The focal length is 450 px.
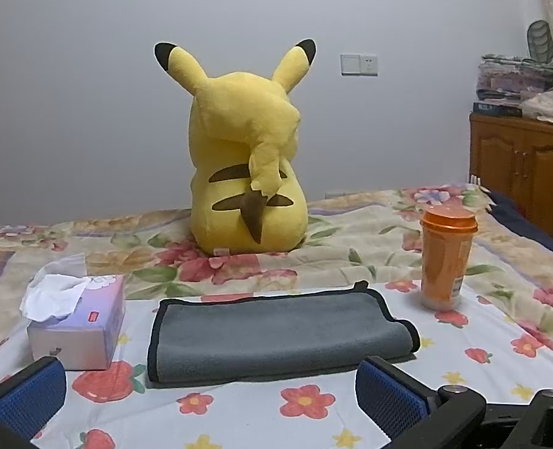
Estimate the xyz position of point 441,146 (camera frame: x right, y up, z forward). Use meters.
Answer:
(0.795, 0.374, 2.038)

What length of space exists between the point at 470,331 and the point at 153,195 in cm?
151.1

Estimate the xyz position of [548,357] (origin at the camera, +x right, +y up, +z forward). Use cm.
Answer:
(33.8, -15.2, 46.1)

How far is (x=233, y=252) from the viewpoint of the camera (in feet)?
2.81

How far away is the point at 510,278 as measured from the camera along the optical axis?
2.403 feet

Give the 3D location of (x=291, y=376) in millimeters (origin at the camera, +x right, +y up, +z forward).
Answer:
(18, -158, 454)

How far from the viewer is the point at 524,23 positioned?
6.330 ft

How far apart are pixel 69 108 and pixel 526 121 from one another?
6.097 feet

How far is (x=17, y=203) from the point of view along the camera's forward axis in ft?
5.57

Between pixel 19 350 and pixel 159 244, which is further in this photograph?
pixel 159 244

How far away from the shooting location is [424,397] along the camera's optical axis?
10.3 centimetres

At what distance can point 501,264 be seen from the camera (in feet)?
2.64

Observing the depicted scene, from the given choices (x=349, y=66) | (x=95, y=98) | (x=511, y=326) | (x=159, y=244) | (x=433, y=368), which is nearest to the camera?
(x=433, y=368)

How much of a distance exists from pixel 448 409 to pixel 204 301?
0.56m

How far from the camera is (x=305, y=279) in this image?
752 millimetres

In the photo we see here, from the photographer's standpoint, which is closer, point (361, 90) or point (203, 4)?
point (203, 4)

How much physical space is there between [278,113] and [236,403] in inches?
21.81

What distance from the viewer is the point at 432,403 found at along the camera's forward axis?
0.324 ft

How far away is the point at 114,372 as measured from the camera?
1.474 ft

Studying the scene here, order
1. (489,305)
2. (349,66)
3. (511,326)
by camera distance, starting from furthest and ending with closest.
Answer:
(349,66) > (489,305) > (511,326)

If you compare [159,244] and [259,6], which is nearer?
[159,244]

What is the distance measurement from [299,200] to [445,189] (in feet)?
1.83

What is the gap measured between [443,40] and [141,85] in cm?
137.3
